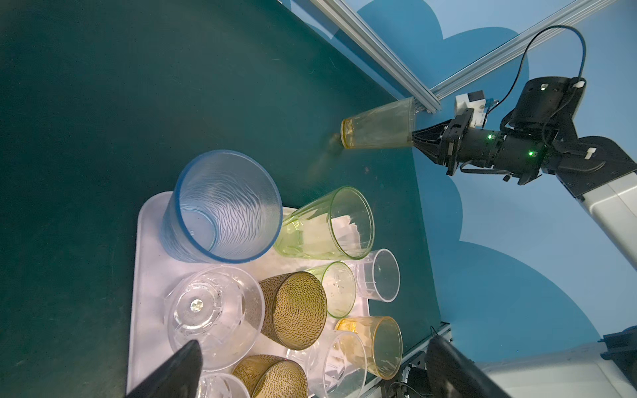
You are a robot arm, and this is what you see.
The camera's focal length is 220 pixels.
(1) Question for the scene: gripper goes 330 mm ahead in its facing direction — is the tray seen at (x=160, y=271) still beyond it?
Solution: Nope
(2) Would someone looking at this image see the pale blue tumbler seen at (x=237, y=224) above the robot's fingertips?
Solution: Yep
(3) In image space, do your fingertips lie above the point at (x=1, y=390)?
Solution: Yep
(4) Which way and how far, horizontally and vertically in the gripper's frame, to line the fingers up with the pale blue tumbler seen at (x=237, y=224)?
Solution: Left by 82 mm, down by 28 mm
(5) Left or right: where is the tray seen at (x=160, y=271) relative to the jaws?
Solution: Left
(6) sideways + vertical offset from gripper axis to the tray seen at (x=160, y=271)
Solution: Left by 164 mm, down by 67 mm
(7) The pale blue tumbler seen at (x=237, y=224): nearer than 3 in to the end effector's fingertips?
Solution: Nope
